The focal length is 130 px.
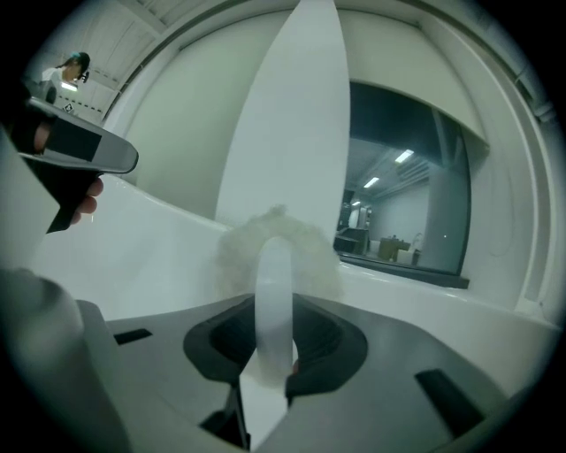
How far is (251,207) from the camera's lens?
0.702 feet

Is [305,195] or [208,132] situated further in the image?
[208,132]

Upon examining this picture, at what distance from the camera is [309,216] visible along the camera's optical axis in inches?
7.84

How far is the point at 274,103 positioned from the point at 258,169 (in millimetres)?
155

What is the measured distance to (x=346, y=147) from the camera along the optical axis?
7.42 inches

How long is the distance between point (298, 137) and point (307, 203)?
0.120 meters

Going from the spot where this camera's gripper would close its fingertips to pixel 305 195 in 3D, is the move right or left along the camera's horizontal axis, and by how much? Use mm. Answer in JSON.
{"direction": "right", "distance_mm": 44}

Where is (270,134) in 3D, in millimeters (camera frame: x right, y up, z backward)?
(-21, 170, -214)

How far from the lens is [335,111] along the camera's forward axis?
0.192m

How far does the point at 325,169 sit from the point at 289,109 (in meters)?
0.148

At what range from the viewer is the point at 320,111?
0.648 ft

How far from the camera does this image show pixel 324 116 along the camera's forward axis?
0.196 metres

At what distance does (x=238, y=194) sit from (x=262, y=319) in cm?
19.5

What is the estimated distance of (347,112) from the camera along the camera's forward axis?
7.37 inches

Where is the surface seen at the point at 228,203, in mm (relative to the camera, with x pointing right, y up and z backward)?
(-93, 41, -224)

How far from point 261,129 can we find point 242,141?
41 mm

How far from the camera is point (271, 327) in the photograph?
3.31 inches

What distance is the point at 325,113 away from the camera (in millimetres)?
196

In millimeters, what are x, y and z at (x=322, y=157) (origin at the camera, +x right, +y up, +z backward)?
(66, 112, -197)

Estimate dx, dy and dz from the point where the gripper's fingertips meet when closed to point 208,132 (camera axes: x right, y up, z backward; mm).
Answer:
(-274, 418, -304)

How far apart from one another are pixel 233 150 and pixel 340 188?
0.205 metres
